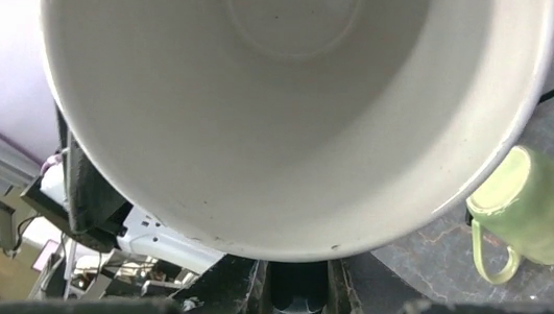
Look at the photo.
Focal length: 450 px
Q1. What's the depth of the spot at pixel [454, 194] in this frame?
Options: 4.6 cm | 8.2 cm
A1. 8.2 cm

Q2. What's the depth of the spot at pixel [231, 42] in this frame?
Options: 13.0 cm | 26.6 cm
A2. 13.0 cm

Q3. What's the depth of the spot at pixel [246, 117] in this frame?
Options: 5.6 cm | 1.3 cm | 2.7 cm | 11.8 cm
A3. 11.8 cm

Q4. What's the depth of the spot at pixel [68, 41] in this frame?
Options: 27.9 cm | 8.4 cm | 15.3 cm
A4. 8.4 cm

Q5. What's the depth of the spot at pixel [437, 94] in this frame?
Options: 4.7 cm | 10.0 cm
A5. 10.0 cm

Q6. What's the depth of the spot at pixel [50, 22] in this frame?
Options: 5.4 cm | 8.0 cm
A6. 8.0 cm

